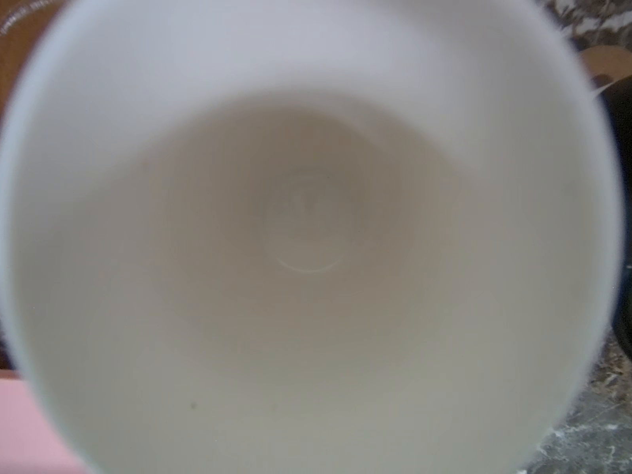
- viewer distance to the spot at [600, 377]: 19.3 centimeters
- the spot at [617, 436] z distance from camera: 20.5 centimeters
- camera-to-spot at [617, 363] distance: 19.1 centimeters
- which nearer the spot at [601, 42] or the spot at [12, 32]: The spot at [12, 32]
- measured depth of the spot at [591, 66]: 14.6 centimeters
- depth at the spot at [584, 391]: 19.5 centimeters
